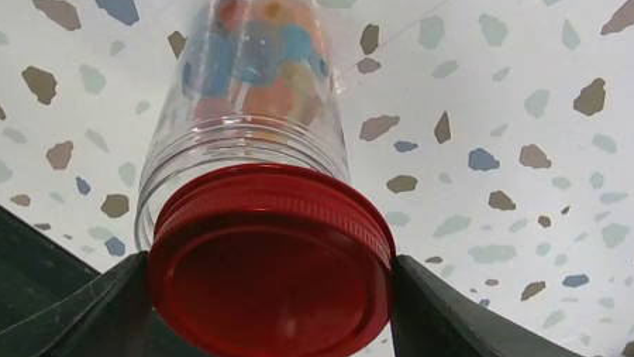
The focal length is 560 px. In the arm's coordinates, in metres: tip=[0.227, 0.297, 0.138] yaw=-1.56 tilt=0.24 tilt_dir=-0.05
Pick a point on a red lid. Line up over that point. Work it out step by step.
Red lid: pixel (272, 256)
Going straight down, the gripper lands at: (270, 264)
Error right in the image ≈ 0.000 m
Error up in the image ≈ 0.007 m
Image right, in the arm's axes = (cos(yaw), sin(yaw)) = (cos(-1.56), sin(-1.56)) = (0.011, -1.000)
Image up, in the arm's axes = (-sin(yaw), cos(yaw)) = (1.000, 0.011)
Move = error right * image right + error up * image up = 0.000 * (0.011, -1.000) + 0.007 * (1.000, 0.011) = (0.007, 0.000) m
New position = tip + move = (0.227, 0.297) + (0.007, 0.000) = (0.234, 0.297) m
Distance to move = sqrt(0.007^2 + 0.000^2) = 0.007 m
Lined up before the move (within 0.02 m)? 0.007 < 0.02, so yes
